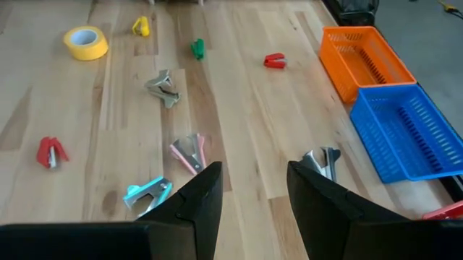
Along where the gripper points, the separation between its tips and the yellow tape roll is 342 millimeters.
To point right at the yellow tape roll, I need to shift 279 millimeters left and 61 millimeters up.
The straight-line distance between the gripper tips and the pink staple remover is 218 millimeters.
